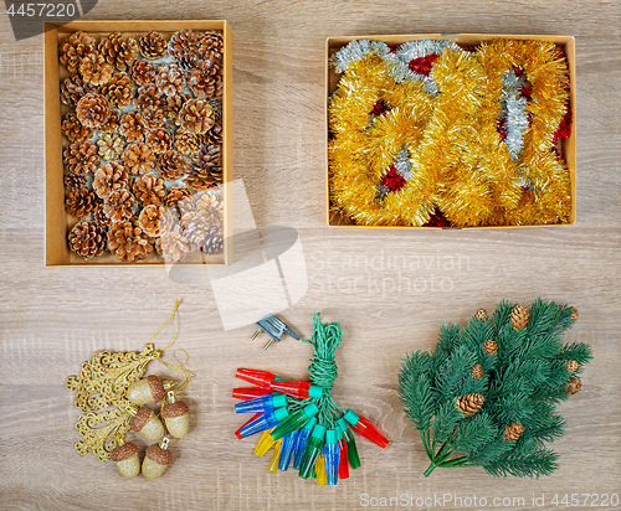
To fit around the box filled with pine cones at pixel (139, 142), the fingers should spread 20.2 centimeters.
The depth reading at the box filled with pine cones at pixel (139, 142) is 68.3 centimeters.
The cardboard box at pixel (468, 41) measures 27.6 centimeters across.
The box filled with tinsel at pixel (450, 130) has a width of 27.0 centimeters.
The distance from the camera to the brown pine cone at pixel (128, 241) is 67.5 centimeters.
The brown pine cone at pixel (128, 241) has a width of 5.2 centimeters.
